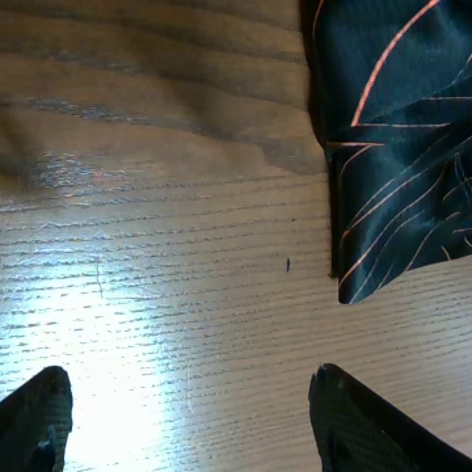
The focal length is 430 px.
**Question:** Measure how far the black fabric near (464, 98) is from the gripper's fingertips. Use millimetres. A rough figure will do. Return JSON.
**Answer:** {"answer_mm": 153}

